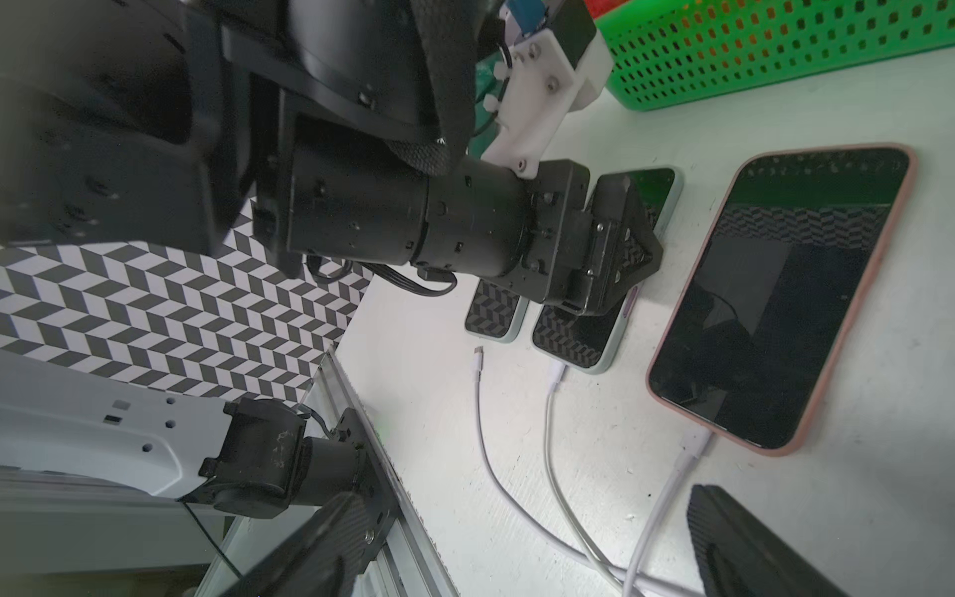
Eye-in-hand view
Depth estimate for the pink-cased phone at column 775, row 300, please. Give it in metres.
0.168
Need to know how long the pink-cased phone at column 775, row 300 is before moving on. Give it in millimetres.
151
